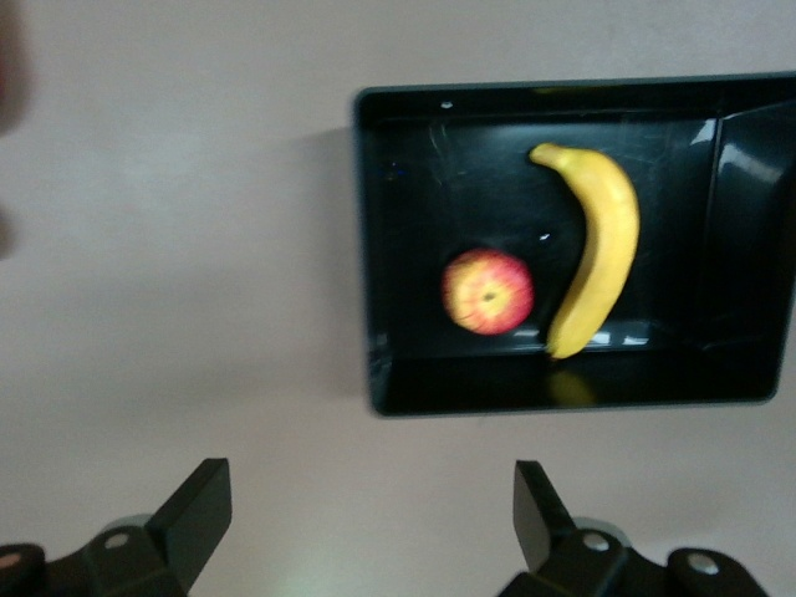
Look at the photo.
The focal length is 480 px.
After a horizontal flip of this photo, the banana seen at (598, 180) would be on which side of the gripper: left or right?
Left
If a banner gradually covered the image from the top down, which of the apple or the banana would be hidden first?
The banana
To tap the banana on the edge nearest to the gripper, which edge should the gripper aim for, left or right as seen by the camera?
Left
If an object sitting exactly at the photo's centre swapped places with the tray seen at (694, 330), which way would that object move, right or left?
Right
